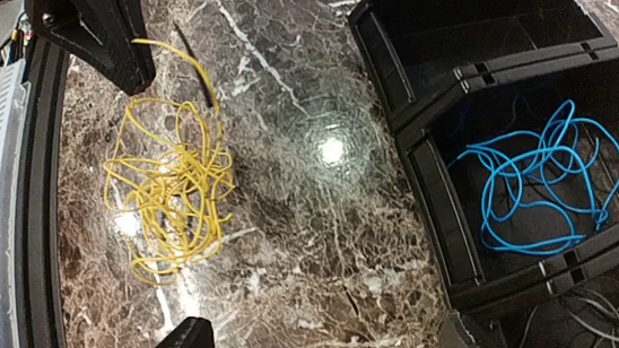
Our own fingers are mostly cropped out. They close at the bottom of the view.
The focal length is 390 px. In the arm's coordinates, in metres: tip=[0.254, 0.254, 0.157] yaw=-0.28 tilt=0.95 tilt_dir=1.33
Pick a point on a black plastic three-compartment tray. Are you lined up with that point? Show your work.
Black plastic three-compartment tray: at (469, 36)
Where the gripper would land, going straight down: (341, 337)
Gap right in the image: about 0.122 m
Gap up in the image: about 0.244 m
Image right, in the arm's axes = (cos(yaw), sin(yaw)) = (cos(-0.28), sin(-0.28)) = (0.961, -0.276)
Image up, in the arm's axes = (-sin(yaw), cos(yaw)) = (0.276, 0.961)
Move = gap right * image right + gap up * image up = 0.122 * (0.961, -0.276) + 0.244 * (0.276, 0.961) = (0.185, 0.201) m
Target = tip + move = (0.254, 0.254) + (0.185, 0.201) = (0.439, 0.455) m
Distance to move = sqrt(0.185^2 + 0.201^2) = 0.273 m
Lined up (within 0.02 m)? 0.273 >= 0.02, so no
